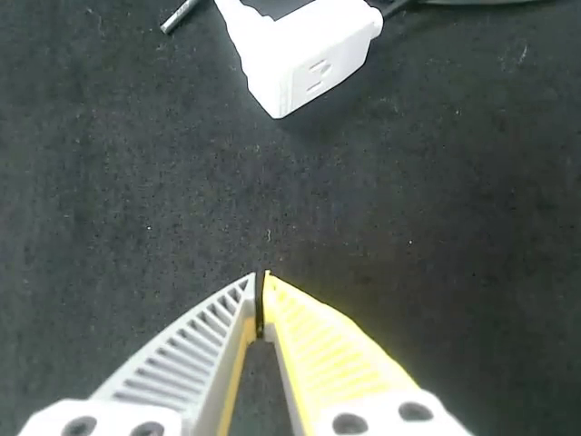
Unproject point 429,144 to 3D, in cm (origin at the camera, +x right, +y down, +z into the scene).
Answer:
(5.8, -2.7, 16.2)

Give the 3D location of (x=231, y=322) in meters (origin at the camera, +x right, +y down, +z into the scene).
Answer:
(-0.012, 0.027, 0.103)

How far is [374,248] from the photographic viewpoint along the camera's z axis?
152mm

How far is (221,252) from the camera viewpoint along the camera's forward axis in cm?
15.3

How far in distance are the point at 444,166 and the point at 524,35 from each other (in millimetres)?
70

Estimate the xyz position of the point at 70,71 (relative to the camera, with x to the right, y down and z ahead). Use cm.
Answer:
(-8.9, -6.0, 17.5)

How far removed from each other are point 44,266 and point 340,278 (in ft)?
0.359

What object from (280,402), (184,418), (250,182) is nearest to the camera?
(184,418)

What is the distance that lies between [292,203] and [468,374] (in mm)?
84

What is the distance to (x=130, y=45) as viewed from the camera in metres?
0.177

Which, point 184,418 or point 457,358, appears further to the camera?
point 457,358

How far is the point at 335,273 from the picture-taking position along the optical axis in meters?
0.150

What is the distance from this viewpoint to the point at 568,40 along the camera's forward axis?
0.172 metres

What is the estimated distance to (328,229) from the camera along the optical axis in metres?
0.154

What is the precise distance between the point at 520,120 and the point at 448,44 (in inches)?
1.69

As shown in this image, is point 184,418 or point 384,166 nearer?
point 184,418

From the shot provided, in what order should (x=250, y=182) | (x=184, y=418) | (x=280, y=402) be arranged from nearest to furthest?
(x=184, y=418) < (x=280, y=402) < (x=250, y=182)

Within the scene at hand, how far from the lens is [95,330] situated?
0.482ft

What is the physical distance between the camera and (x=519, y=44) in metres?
0.172

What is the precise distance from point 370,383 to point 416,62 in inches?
5.39

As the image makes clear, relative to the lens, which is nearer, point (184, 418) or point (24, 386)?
point (184, 418)

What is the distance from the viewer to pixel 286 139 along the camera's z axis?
16.4cm

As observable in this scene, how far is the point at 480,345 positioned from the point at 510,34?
127mm
